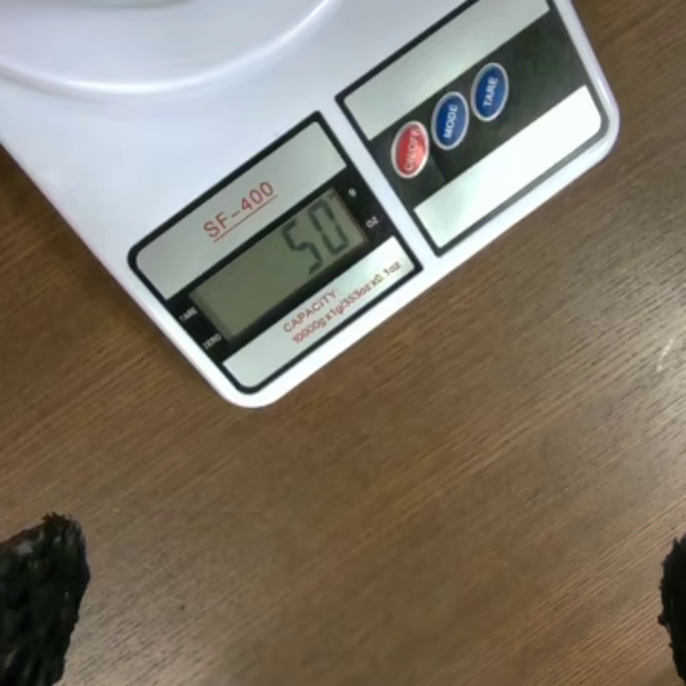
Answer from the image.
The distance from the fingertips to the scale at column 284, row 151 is 4.8 in.
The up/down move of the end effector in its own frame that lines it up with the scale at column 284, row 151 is 1.8 in up.
